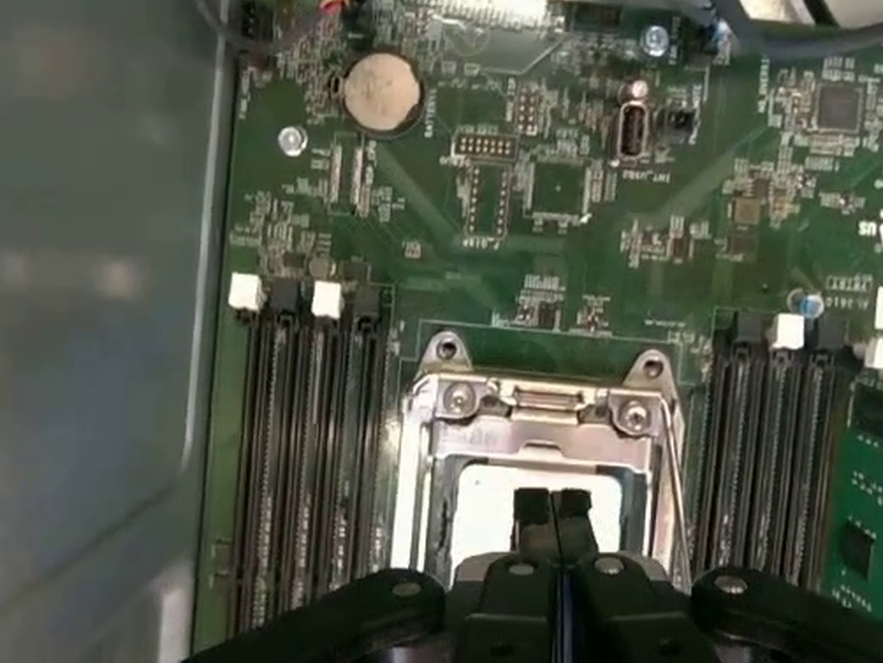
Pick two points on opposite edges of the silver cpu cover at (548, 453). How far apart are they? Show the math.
Actual span ≈ 7.5 cm
Edges: (399, 455), (679, 453)
Apparent span = √((679 − 399)² + (455 − 453)²) = 280 px
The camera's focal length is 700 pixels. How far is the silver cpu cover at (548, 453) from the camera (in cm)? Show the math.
Distance from the camera = focal length × actual span / apparent span = 700 × 7.5 / 280 = 18.8 cm
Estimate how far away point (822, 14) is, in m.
0.19
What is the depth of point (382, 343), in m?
0.19
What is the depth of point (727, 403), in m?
0.19
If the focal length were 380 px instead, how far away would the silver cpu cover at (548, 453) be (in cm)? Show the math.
Distance from the camera = focal length × actual span / apparent span = 380 × 7.5 / 280 = 10.2 cm
